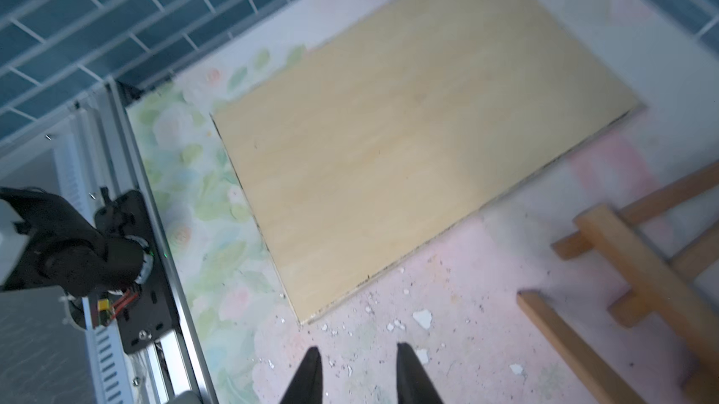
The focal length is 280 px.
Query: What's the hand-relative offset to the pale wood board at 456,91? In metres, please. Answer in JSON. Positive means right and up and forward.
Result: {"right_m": 0.134, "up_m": 0.034, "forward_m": 0.331}
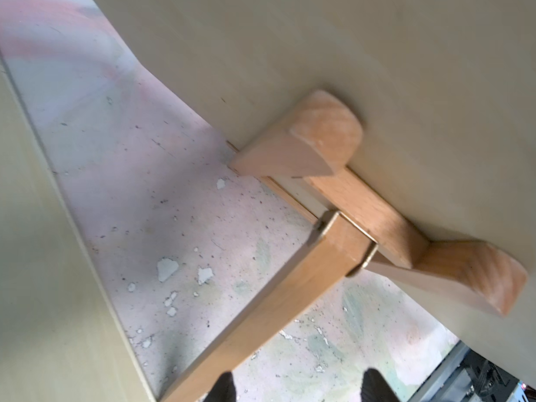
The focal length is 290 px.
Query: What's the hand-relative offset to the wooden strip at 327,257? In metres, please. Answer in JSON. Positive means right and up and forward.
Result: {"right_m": 0.011, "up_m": 0.019, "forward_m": 0.034}
